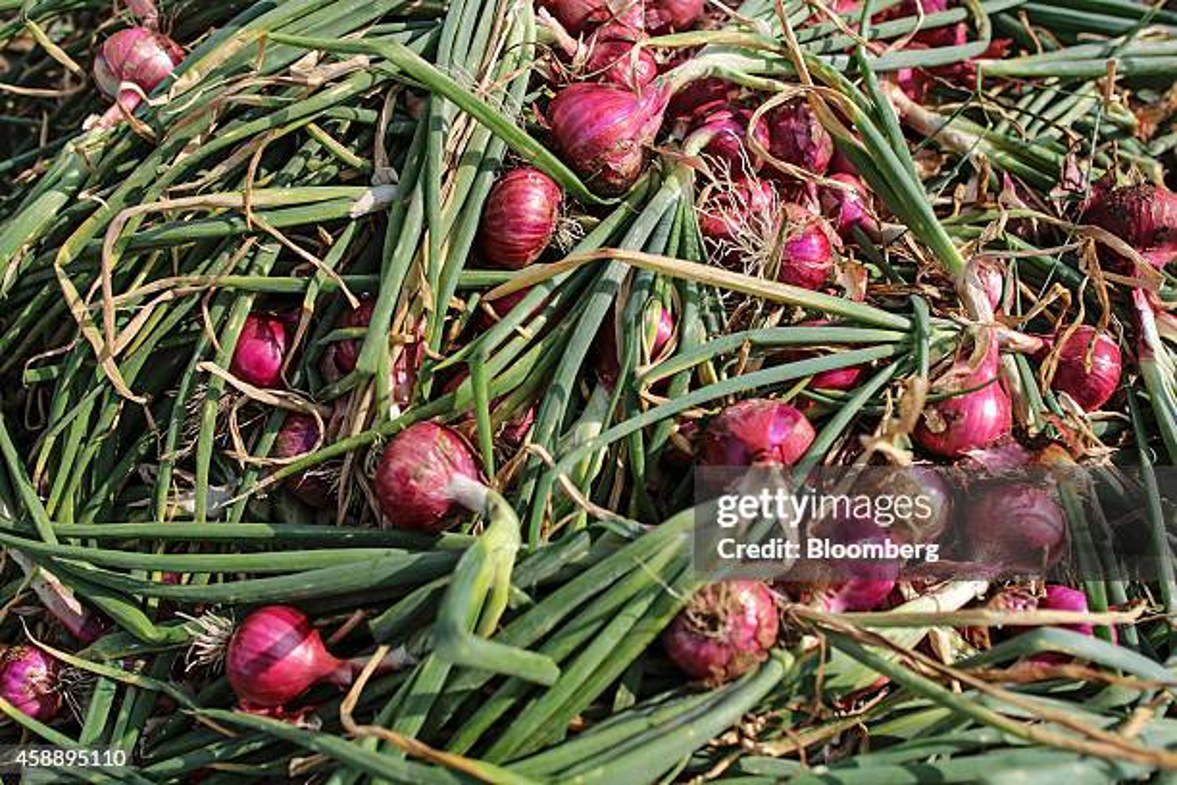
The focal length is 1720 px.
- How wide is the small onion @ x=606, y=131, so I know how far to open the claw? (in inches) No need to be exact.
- 2 in
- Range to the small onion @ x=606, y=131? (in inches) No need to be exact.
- 32 in
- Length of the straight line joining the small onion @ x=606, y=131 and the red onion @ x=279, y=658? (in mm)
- 290 mm
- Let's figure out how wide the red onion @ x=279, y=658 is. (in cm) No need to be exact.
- 4 cm
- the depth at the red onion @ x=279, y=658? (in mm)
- 744 mm
